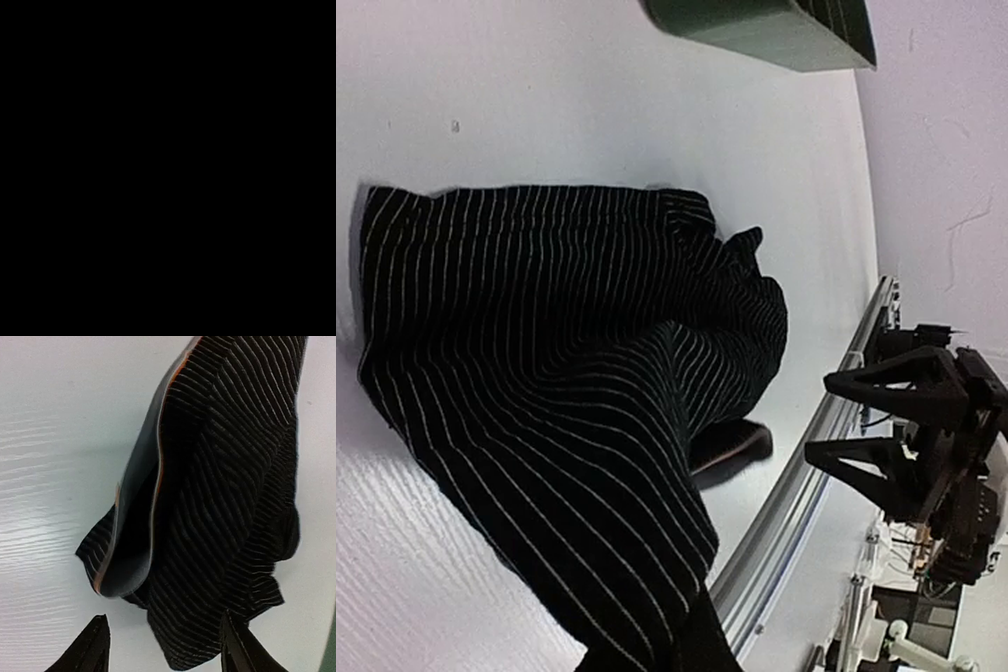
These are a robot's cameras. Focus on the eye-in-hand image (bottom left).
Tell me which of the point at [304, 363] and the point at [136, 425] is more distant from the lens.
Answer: the point at [304, 363]
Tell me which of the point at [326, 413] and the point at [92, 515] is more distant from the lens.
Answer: the point at [326, 413]
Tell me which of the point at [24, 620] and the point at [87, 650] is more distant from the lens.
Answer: the point at [24, 620]
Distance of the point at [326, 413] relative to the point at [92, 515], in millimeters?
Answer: 256 mm
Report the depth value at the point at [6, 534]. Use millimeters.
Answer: 133 mm
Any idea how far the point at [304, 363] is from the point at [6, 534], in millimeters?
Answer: 315 mm
